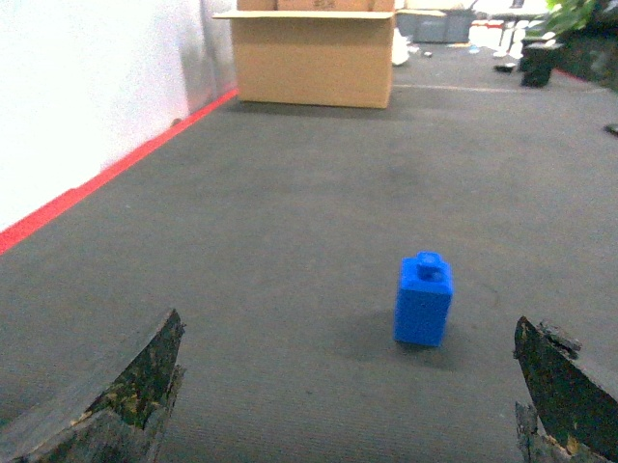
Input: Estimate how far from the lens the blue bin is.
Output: The estimated depth of the blue bin from the camera is 35.0 cm.
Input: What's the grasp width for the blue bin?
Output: Side to side, the width of the blue bin is about 4.6 cm.
